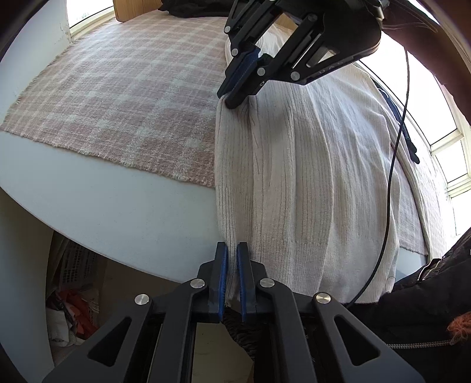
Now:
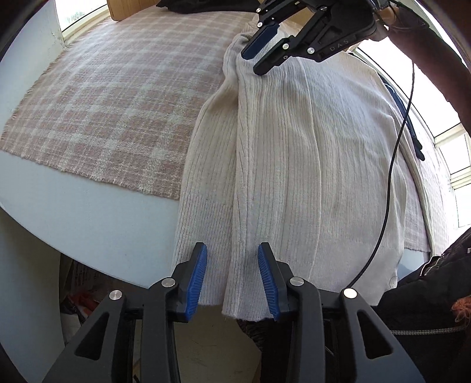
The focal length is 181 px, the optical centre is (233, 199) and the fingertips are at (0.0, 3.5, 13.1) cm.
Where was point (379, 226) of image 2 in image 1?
[374, 220]
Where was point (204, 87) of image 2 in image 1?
[192, 79]
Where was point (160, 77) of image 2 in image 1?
[154, 70]
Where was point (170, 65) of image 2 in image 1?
[164, 60]
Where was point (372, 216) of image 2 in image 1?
[366, 208]
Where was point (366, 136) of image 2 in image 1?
[356, 131]
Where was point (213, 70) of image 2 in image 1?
[203, 66]
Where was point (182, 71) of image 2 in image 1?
[174, 65]
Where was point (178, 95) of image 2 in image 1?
[168, 84]
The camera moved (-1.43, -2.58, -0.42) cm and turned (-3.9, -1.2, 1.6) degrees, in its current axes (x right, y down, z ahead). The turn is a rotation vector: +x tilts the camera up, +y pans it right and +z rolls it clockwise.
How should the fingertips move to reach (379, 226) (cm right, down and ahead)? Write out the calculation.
Match in image 1: (374, 220)
Lens distortion: too large to triangulate
Estimated depth ≈ 15.1 cm
Right of the camera ≈ 16.1 cm
Down from the camera ≈ 3.1 cm
Offset = (right, down, depth) - fingertips = (16.1, 3.1, 15.1) - (0.0, 3.5, 13.1) = (16.1, -0.4, 2.0) cm
Would closing now pinch that exact spot? no
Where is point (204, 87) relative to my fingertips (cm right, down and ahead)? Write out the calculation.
Match in image 1: (192, 79)
Lens distortion: too large to triangulate
Estimated depth ≈ 15.3 cm
Right of the camera ≈ -2.9 cm
Down from the camera ≈ -11.0 cm
Offset = (right, down, depth) - fingertips = (-2.9, -11.0, 15.3) - (0.0, 3.5, 13.1) = (-2.9, -14.5, 2.2) cm
Would closing now pinch that exact spot? no
